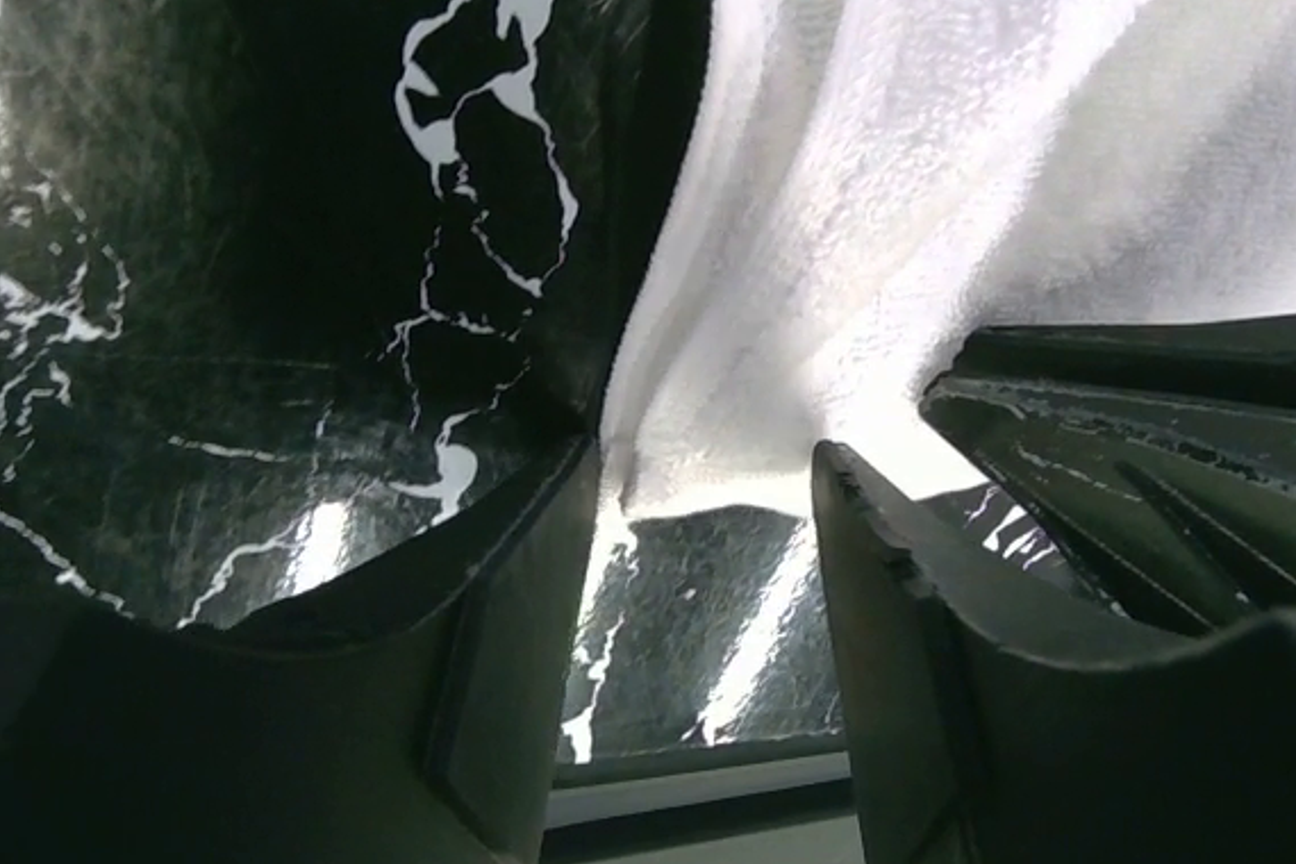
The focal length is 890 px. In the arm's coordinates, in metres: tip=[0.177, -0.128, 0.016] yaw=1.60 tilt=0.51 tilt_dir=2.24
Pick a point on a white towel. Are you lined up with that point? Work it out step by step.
White towel: pixel (1060, 57)
Where the gripper would land: (688, 453)
Offset right in the picture ≈ 0.059 m
Offset up in the picture ≈ 0.063 m
Picture right, in the arm's axes = (cos(yaw), sin(yaw)) = (cos(1.60), sin(1.60)) = (-0.029, 1.000)
Picture up, in the arm's axes = (-sin(yaw), cos(yaw)) = (-1.000, -0.029)
Move = offset right × picture right + offset up × picture up = 0.059 × (-0.029, 1.000) + 0.063 × (-1.000, -0.029) = (-0.065, 0.057) m
Goal = tip + move = (0.177, -0.128) + (-0.065, 0.057) = (0.112, -0.071) m
Length of the move = √((-0.065)² + 0.057²) = 0.086 m
Lined up (within 0.02 m)? 0.086 ≥ 0.02, so no
